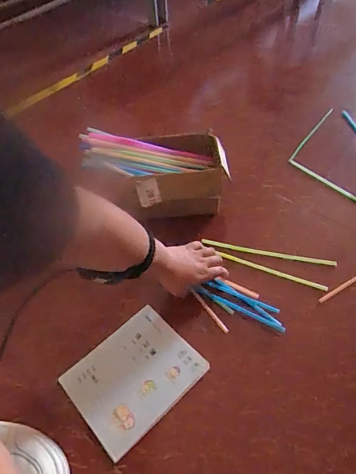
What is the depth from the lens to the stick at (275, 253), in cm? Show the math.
Opposite edges: (201, 241), (337, 264)
True size parallel to the image plane ≈ 27.1 cm
Apparent size = √((337 - 201)² + (264 - 241)²) = 138 px
Focal length ≈ 350 px
Distance from the camera = focal length × true size / apparent size = 350 × 27.1 / 138 = 68.7 cm
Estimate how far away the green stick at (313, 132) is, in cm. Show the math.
Opposite edges: (332, 108), (288, 162)
True size parallel to the image plane ≈ 18.3 cm
Apparent size = √((332 - 288)² + (162 - 108)²) = 70 px
Distance from the camera = focal length × true size / apparent size = 350 × 18.3 / 70 = 91.5 cm
